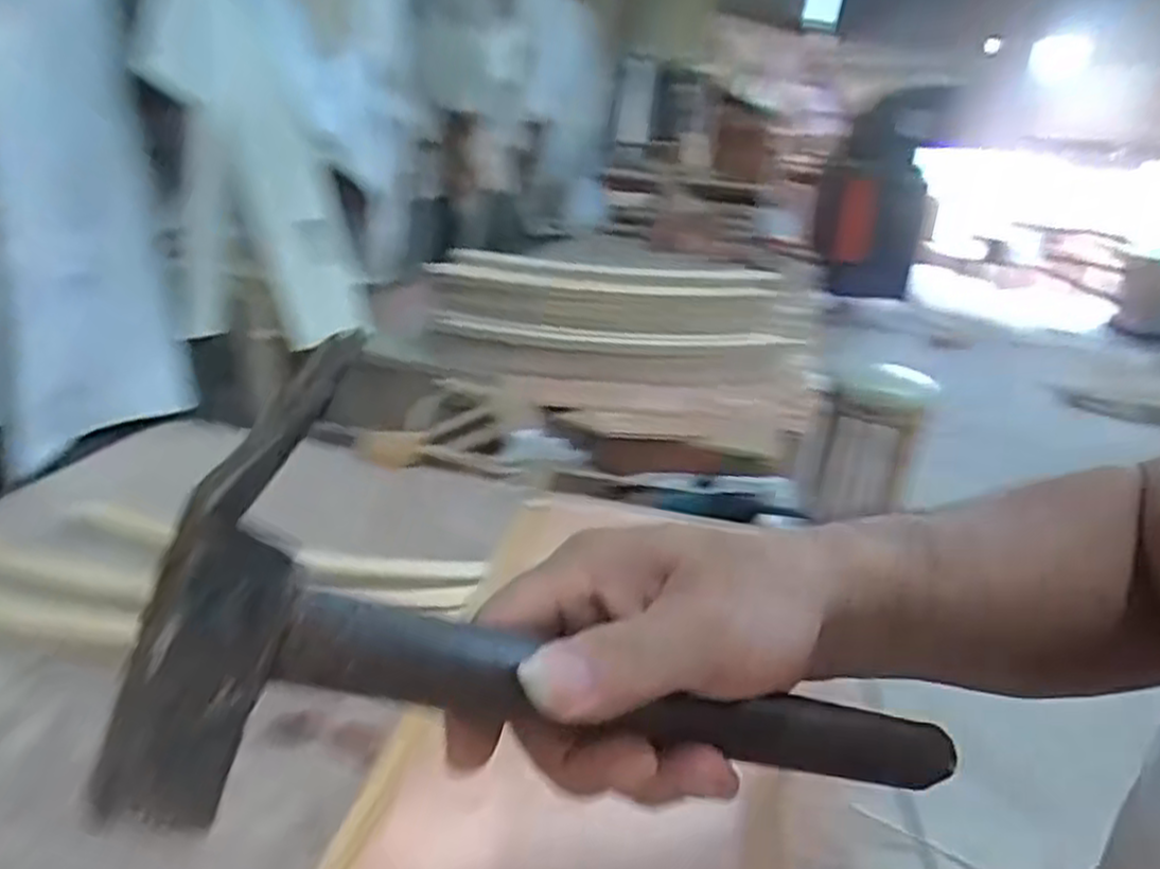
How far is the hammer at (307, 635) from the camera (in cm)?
25.4
